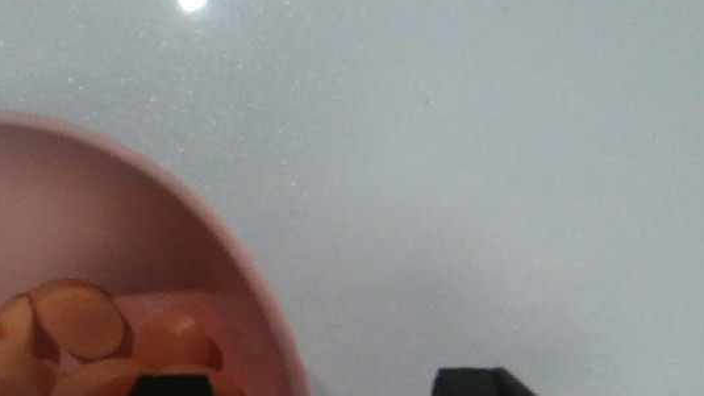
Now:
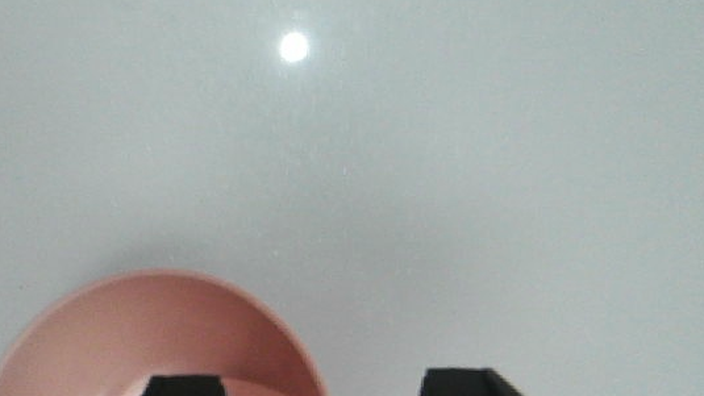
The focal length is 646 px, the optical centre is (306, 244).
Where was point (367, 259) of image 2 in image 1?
[270, 69]
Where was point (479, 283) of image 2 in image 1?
[452, 58]
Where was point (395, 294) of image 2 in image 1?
[326, 109]
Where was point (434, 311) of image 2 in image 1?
[394, 119]
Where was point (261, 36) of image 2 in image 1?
out of view
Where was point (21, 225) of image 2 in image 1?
out of view
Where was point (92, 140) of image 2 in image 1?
out of view
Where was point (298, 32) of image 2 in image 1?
out of view
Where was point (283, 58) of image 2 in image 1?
out of view
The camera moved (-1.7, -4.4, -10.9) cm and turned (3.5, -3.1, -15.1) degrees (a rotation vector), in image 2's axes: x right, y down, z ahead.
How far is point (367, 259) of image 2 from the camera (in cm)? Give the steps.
In image 1: (270, 69)
Lens distortion: small
With the camera's turn undone = (270, 69) rotated by (-3.5, 3.1, 15.1) degrees = (346, 112)
Disparity in y = 112 - 259 = -147 px
Pixels from centre = 112 - 244 = -132 px
Depth = (focal length × move down - pixels from centre × move ahead) / disparity = (646 × (-4.4) - (-132) × (-10.9)) / (-147) = (-2842.4 - 1438.8) / (-147) = -4281.2 / (-147) = 29.1 cm
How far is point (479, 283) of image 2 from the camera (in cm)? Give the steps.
In image 1: (452, 58)
Lens distortion: small
With the camera's turn undone = (452, 58) rotated by (-3.5, 3.1, 15.1) degrees = (525, 146)
Disparity in y = 146 - 283 = -137 px
Pixels from centre = 146 - 244 = -98 px
Depth = (focal length × move down - pixels from centre × move ahead) / disparity = (646 × (-4.4) - (-98) × (-10.9)) / (-137) = (-2842.4 - 1068.2) / (-137) = -3910.6 / (-137) = 28.5 cm
